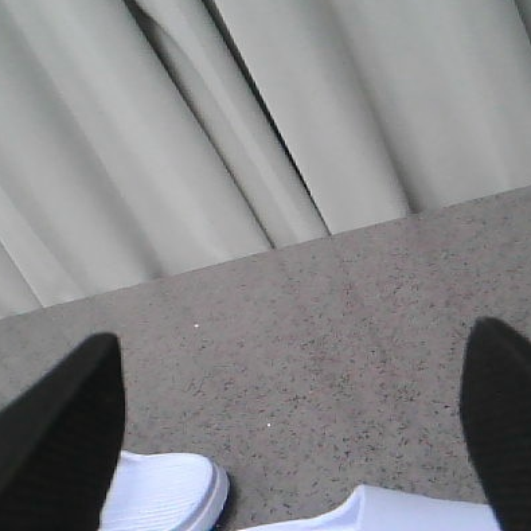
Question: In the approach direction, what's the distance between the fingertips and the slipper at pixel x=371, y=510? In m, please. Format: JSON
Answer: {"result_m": 0.153}

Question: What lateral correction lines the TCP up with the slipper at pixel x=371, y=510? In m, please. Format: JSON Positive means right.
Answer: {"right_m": 0.040}

